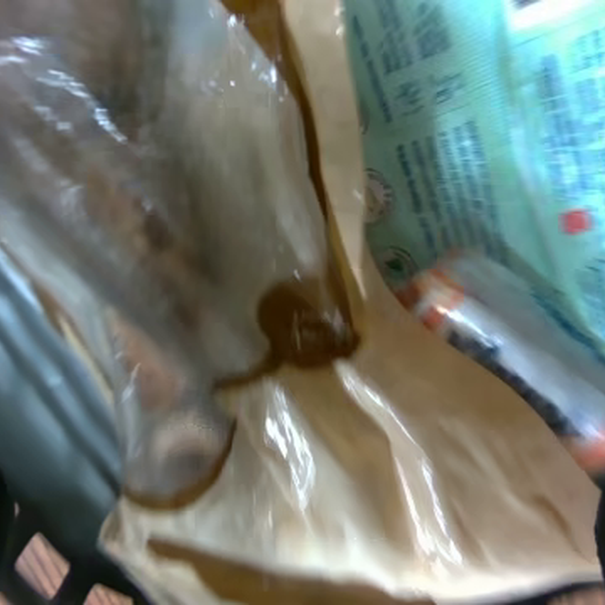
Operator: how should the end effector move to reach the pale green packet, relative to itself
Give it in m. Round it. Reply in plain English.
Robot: 0.05 m to the right, 0.06 m up and 0.05 m forward.
